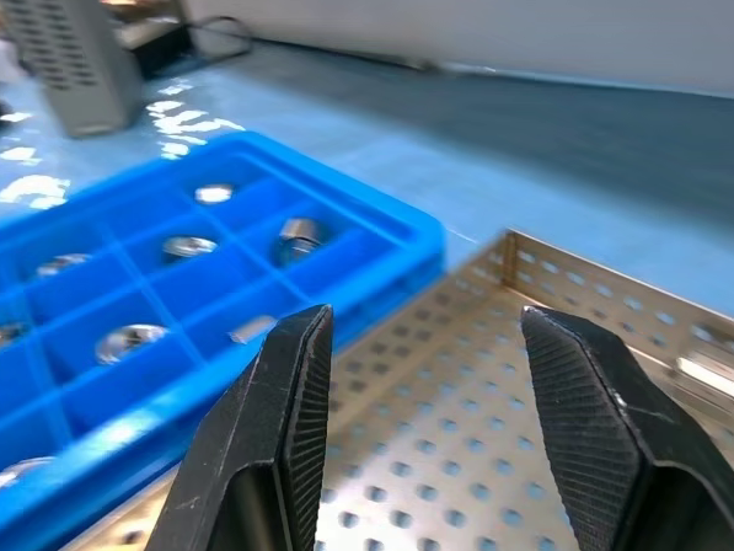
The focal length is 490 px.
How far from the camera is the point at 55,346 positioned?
0.238 m

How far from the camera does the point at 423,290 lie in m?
0.238

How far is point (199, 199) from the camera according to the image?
344 mm

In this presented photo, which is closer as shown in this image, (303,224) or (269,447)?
(269,447)

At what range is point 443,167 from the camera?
41.7 cm

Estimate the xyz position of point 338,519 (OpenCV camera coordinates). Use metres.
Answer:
(-0.011, 0.095, 0.186)

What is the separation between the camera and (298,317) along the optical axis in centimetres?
9.0

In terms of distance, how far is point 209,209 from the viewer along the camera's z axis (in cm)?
32.1

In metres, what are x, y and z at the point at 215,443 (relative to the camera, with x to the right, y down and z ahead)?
(-0.020, 0.023, 0.064)

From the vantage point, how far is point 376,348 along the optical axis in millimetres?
217

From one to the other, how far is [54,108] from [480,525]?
65.2cm

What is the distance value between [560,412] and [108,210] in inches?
12.94

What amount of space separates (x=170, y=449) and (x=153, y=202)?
0.222m

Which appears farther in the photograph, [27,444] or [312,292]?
[312,292]

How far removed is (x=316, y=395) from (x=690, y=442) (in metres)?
0.053

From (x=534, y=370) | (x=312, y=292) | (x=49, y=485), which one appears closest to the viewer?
(x=534, y=370)

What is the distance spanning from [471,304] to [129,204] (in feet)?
0.795

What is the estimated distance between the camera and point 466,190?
37.9 cm

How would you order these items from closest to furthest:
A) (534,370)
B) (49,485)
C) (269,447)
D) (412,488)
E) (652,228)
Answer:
1. (269,447)
2. (534,370)
3. (49,485)
4. (412,488)
5. (652,228)

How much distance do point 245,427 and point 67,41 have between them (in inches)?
25.20

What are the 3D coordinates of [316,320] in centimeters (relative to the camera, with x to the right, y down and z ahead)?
(-0.9, 0.8, 8.9)

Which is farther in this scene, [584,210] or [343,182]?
[584,210]

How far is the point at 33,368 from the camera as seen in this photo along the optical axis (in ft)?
0.750
